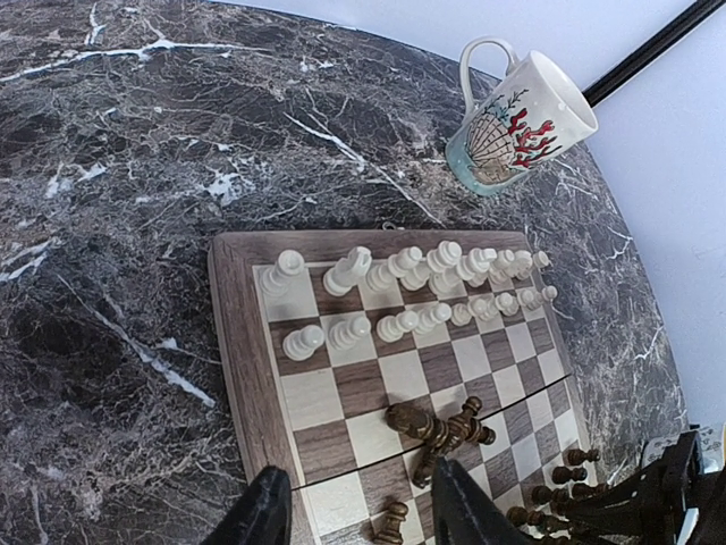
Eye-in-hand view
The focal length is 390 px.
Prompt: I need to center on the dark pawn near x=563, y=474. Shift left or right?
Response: Right for the dark pawn near x=563, y=474.

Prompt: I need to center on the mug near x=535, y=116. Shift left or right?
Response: Right for the mug near x=535, y=116.

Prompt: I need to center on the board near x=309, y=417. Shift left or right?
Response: Left for the board near x=309, y=417.

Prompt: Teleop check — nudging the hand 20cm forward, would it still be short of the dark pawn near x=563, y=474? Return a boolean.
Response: False

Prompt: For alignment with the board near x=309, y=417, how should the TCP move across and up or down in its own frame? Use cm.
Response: Go 2.6cm left and 6.0cm down.

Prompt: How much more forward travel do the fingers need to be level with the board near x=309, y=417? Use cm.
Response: 8.4cm or so.

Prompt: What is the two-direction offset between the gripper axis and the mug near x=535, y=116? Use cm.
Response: The gripper should go 14.9cm right and 9.2cm up.

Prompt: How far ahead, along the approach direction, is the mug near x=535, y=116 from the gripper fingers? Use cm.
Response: Roughly 25.1cm.

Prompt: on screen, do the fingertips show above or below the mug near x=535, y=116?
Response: The fingertips appear below the mug near x=535, y=116 in the photo.

